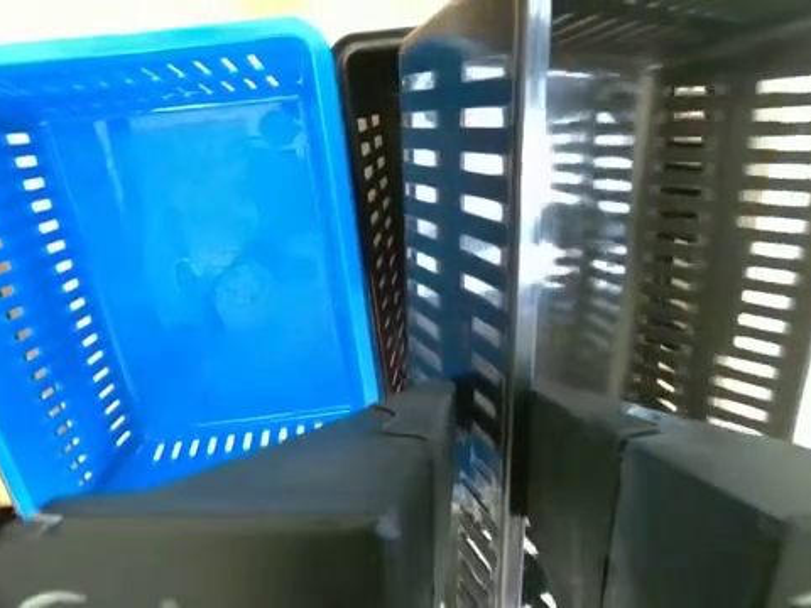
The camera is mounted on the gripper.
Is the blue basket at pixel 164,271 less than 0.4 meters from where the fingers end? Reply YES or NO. YES
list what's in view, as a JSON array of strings ["blue basket", "black basket", "gripper jaws"]
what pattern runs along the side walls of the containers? rows of small cut-out slots
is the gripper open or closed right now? It's mostly closed, with the jaws on either side of a dark basket's rim.
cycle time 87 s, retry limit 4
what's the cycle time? 87 s
